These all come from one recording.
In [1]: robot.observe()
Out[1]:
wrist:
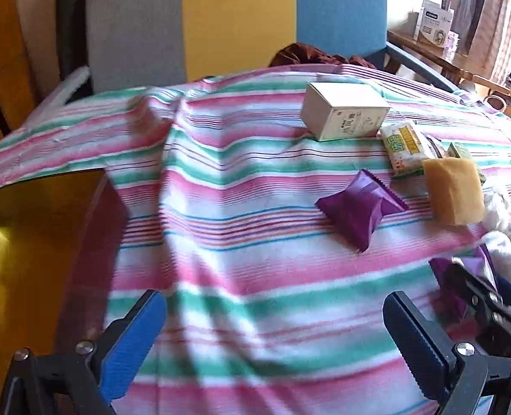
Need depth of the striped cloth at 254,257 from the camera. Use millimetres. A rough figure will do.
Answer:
Maybe 194 millimeters.
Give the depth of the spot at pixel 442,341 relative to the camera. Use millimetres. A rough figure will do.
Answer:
Its depth is about 61 millimeters.
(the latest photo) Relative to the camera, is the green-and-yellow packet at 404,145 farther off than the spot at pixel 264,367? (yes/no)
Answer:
Yes
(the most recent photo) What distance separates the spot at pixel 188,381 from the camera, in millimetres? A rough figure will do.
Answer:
Roughly 126 millimeters from the viewpoint.
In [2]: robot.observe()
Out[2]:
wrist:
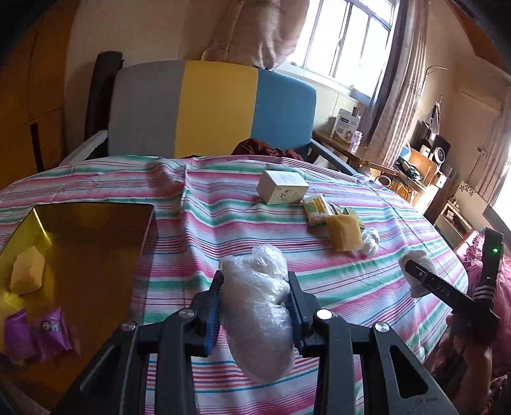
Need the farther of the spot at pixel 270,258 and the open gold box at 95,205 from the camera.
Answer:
The open gold box at 95,205, it's more distant.
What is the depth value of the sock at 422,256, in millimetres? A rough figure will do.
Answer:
Maybe 206 millimeters.
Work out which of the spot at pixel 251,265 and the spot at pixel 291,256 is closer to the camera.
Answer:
It's the spot at pixel 251,265.
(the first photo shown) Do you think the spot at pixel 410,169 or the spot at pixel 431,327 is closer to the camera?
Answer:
It's the spot at pixel 431,327.
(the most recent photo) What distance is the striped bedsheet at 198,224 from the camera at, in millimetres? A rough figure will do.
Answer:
Maybe 301 millimeters.
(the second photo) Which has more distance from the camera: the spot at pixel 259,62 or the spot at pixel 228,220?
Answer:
Probably the spot at pixel 259,62.
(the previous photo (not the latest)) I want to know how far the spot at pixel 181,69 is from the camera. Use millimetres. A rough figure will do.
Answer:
The camera is 789 millimeters from the spot at pixel 181,69.
